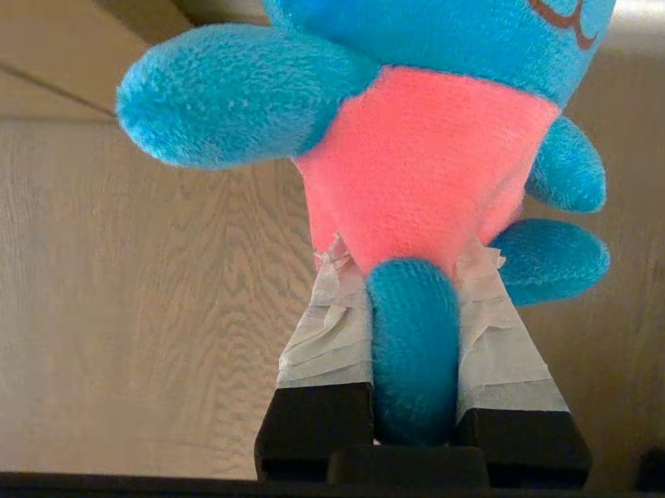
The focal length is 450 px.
(1) Estimate, in the real 3D scene, the distance from the point at x=105, y=70 to the point at x=145, y=314.
Solution: Approx. 32.2 cm
(2) Say which is more distant from the camera: the point at x=246, y=251 or the point at x=105, y=70.
Solution: The point at x=246, y=251
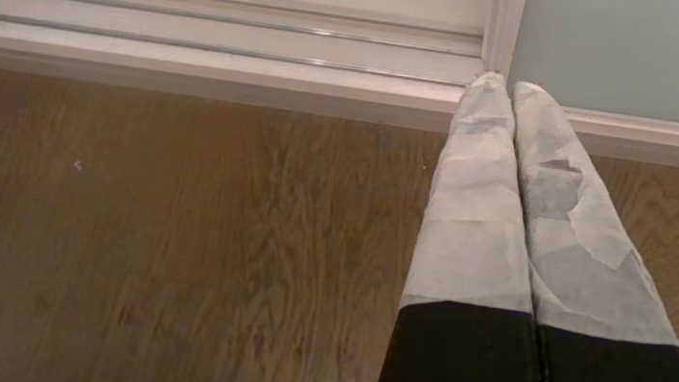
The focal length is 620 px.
(3) Estimate, in the real 3D scene, the distance from the point at x=397, y=199 to the point at x=320, y=209.
Solution: Approx. 8.8 cm
(4) Say which is more distant from the camera: the point at x=397, y=199 or the point at x=614, y=49.
Solution: The point at x=397, y=199
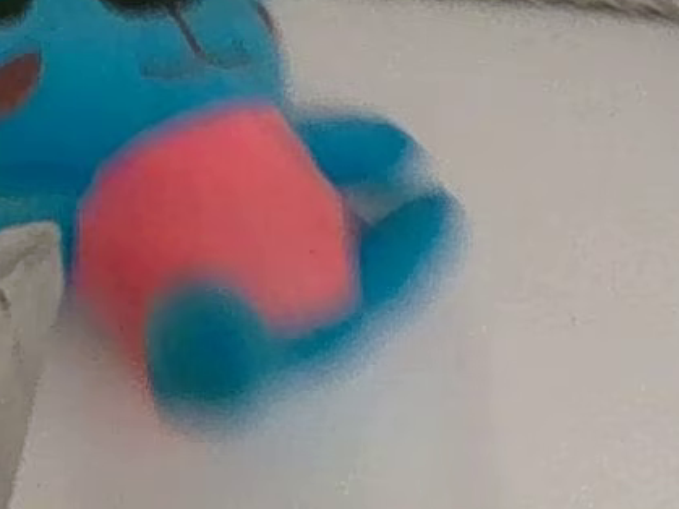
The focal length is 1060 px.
(5) Estimate, in the real 3D scene, the distance from the point at x=255, y=240 to the bear at x=180, y=169.
Solution: Approx. 2.9 cm
(6) Say which is more distant from the camera: the bear at x=180, y=169 or the point at x=506, y=384.
Solution: The point at x=506, y=384
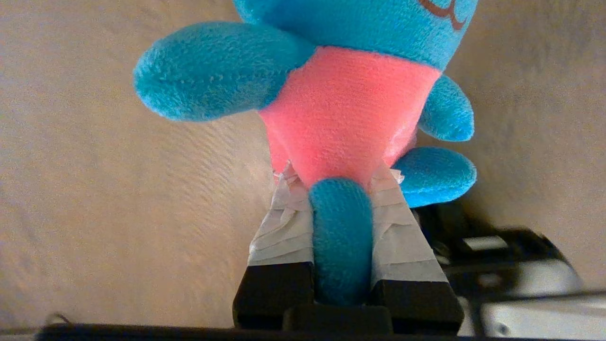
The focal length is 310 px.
(7) Estimate, in the real 3D scene, the distance from the point at x=86, y=217 to the point at x=474, y=65.
Solution: Approx. 83.3 cm
(8) Say which is more distant from the camera: the point at x=483, y=83 or the point at x=529, y=195.
Solution: The point at x=529, y=195
